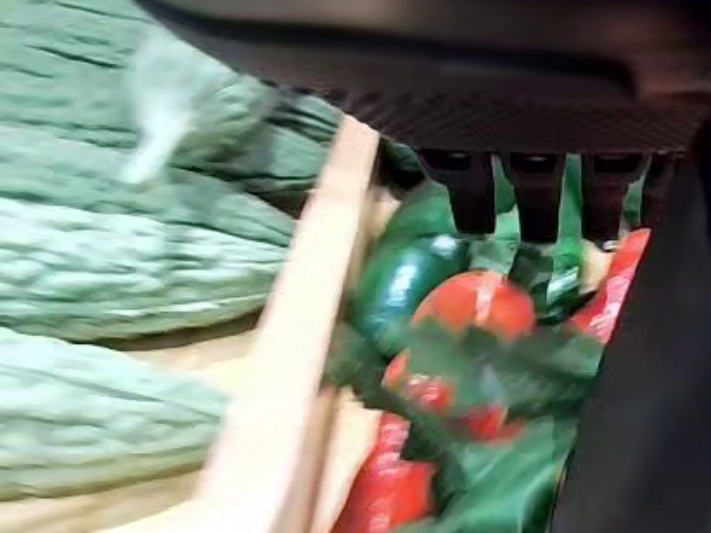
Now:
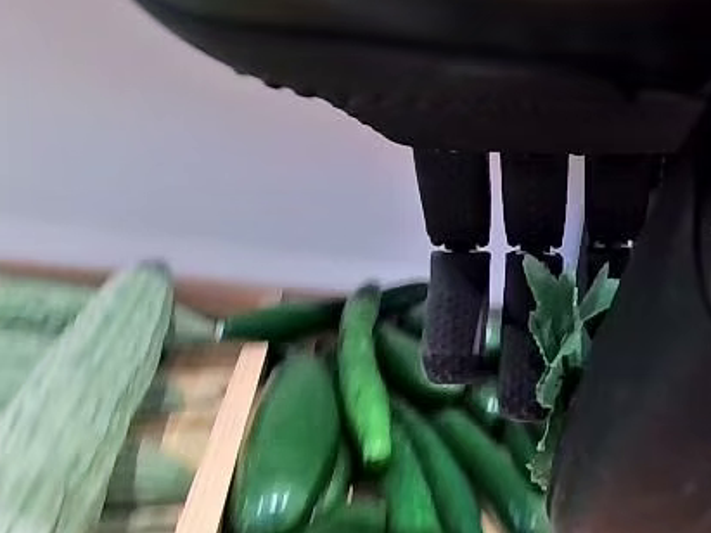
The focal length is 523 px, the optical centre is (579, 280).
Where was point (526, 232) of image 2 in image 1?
moved
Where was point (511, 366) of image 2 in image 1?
moved
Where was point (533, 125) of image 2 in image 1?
on the gripper
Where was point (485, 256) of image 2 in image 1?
moved
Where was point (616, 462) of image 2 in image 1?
on the gripper
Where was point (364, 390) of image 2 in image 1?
hidden
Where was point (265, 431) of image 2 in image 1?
hidden
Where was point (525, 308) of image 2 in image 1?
moved
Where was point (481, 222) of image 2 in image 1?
moved
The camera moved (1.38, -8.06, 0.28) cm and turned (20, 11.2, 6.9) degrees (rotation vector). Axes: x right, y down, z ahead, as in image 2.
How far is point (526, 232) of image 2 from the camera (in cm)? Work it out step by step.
Same point in image 1: it moved, so can't triangulate
Depth by eye ≈ 13.5 cm
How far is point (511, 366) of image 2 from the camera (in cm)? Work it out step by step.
Same point in image 1: it moved, so can't triangulate
Depth by eye ≈ 12.9 cm
